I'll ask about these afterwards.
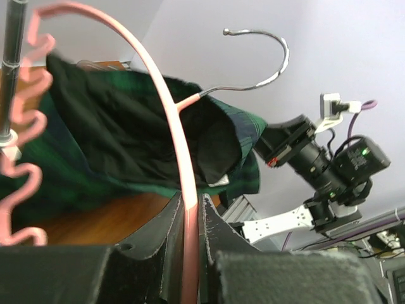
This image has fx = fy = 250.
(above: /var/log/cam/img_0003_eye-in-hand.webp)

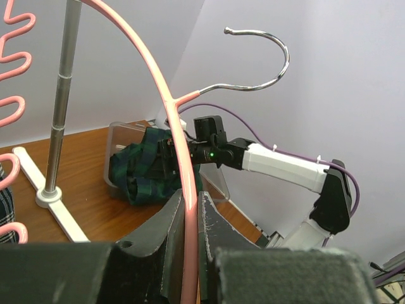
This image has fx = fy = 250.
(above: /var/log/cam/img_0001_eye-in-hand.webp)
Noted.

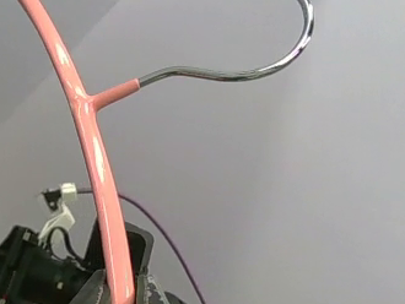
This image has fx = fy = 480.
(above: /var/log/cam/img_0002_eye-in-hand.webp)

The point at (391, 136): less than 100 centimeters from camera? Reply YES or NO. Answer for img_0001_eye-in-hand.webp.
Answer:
YES
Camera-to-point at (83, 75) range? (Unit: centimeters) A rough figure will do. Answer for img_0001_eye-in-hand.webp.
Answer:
About 75 centimeters from the camera.
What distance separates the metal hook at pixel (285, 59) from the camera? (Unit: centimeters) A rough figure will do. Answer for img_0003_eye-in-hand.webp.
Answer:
72 centimeters from the camera.
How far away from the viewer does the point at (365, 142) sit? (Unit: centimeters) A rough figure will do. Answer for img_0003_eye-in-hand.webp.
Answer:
37 centimeters.
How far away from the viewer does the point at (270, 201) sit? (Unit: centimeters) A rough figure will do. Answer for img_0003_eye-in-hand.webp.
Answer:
Estimated at 92 centimeters.
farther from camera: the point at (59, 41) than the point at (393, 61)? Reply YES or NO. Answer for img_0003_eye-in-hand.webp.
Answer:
YES
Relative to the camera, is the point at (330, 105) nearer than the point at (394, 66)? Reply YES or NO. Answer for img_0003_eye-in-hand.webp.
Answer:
YES
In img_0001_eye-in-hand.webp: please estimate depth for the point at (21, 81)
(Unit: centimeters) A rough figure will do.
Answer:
Around 64 centimeters.
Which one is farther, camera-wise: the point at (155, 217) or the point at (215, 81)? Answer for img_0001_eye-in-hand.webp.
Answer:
Probably the point at (215, 81).
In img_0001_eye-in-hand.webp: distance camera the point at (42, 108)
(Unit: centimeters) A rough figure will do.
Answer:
It's roughly 73 centimeters from the lens.
